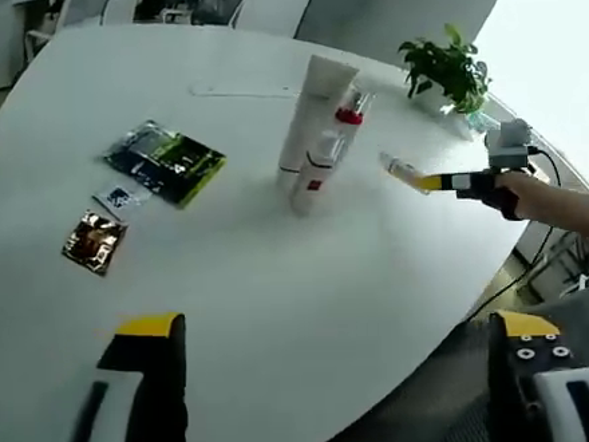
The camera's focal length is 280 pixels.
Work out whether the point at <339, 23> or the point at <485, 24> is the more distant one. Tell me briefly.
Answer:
the point at <339, 23>
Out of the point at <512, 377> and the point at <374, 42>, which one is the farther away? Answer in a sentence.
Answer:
The point at <374, 42> sits farther back.
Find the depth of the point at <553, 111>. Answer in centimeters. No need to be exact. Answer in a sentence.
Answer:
It's roughly 142 cm from the lens.
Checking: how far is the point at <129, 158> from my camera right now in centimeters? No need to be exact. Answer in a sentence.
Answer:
It's 33 cm away.
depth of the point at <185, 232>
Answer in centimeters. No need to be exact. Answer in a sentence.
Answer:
I'd estimate 30 cm.
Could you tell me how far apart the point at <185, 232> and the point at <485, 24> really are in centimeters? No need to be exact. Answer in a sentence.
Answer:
I'd say 277 cm.
